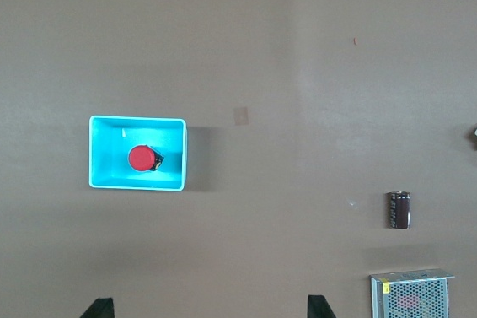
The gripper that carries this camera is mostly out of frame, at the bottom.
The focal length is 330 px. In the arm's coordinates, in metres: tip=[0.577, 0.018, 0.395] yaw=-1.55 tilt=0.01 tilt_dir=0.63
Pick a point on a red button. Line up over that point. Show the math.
Red button: at (142, 158)
Where the gripper would land: (228, 197)
Error right in the image ≈ -0.126 m
Error up in the image ≈ 0.071 m
Image right, in the arm's axes = (cos(yaw), sin(yaw)) = (cos(-1.55), sin(-1.55)) = (0.021, -1.000)
Image up, in the arm's axes = (-sin(yaw), cos(yaw)) = (1.000, 0.021)
Move = error right × image right + error up × image up = -0.126 × (0.021, -1.000) + 0.071 × (1.000, 0.021) = (0.068, 0.127) m
New position = tip + move = (0.577, 0.018) + (0.068, 0.127) = (0.645, 0.145) m
Distance to move = √(0.068² + 0.127²) = 0.144 m
Lined up before moving (within 0.02 m)? 0.144 ≥ 0.02, so no
